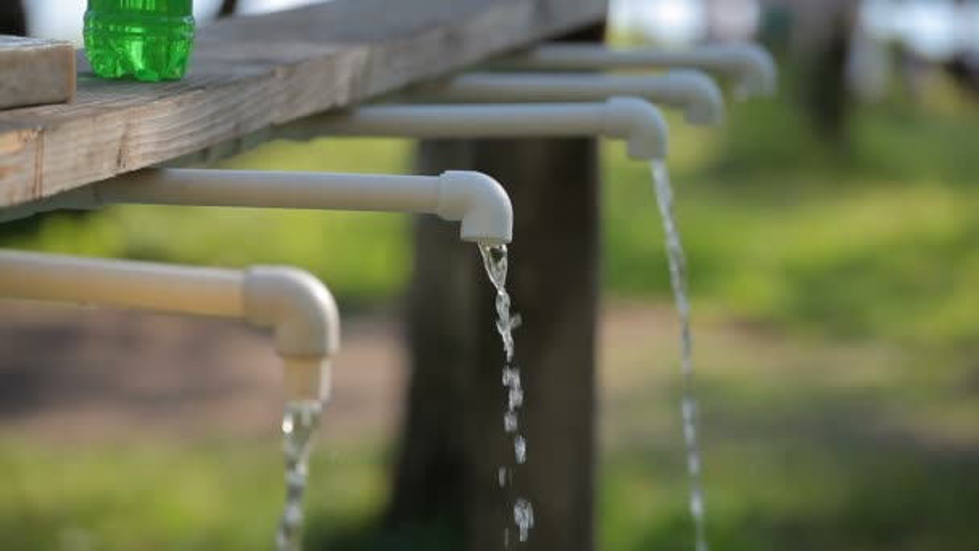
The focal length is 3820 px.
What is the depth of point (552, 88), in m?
2.327
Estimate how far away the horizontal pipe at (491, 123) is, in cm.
212.0
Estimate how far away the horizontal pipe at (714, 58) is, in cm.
249.9
